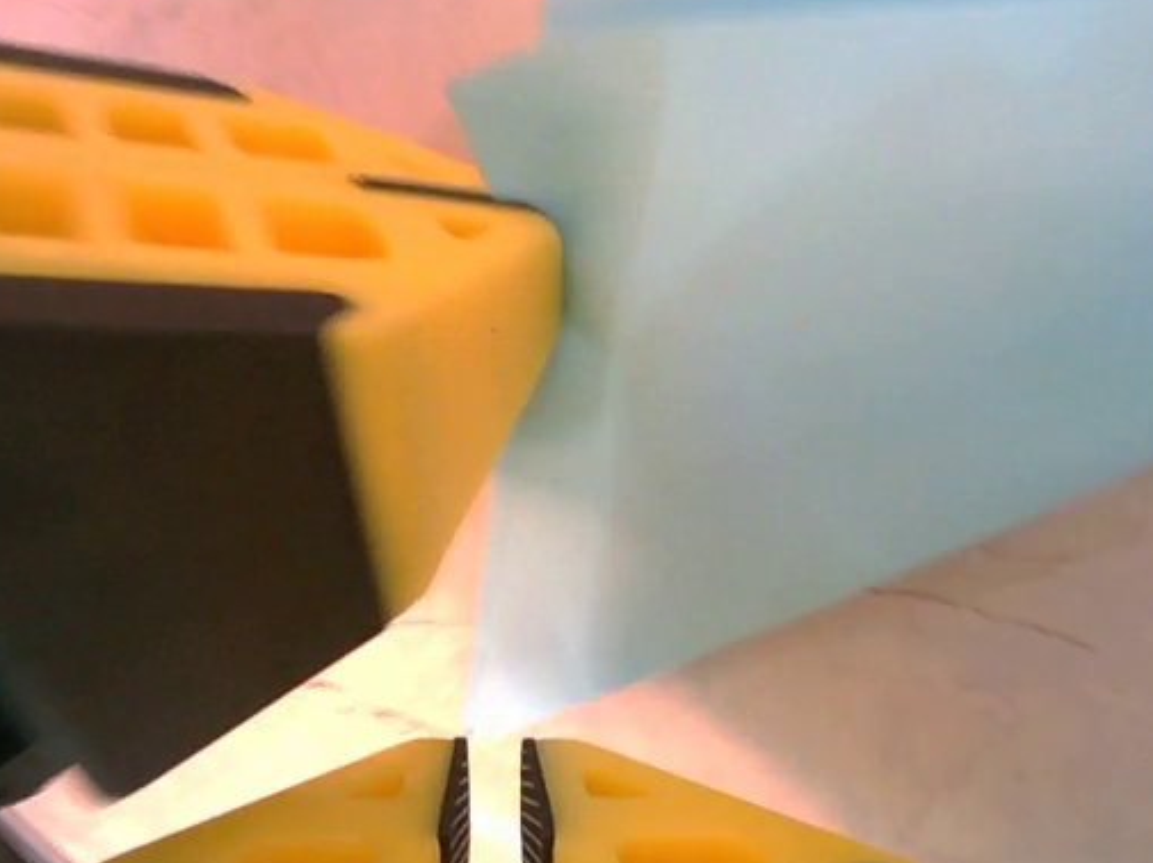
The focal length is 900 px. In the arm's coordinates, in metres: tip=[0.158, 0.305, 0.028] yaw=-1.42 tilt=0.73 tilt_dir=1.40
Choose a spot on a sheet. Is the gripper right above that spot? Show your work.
Sheet: at (857, 304)
Going straight down, the gripper lands at: (615, 693)
Offset right in the image ≈ 0.025 m
Offset up in the image ≈ 0.049 m
Image right, in the arm's axes = (cos(yaw), sin(yaw)) = (cos(-1.42), sin(-1.42)) = (0.150, -0.989)
Image up, in the arm's axes = (-sin(yaw), cos(yaw)) = (0.989, 0.150)
Move = offset right * image right + offset up * image up = 0.025 * (0.150, -0.989) + 0.049 * (0.989, 0.150) = (0.052, -0.017) m
Goal = tip + move = (0.158, 0.305) + (0.052, -0.017) = (0.210, 0.288) m
Distance to move = sqrt(0.052^2 + (-0.017)^2) = 0.055 m
Lined up (within 0.02 m)? 0.055 >= 0.02, so no
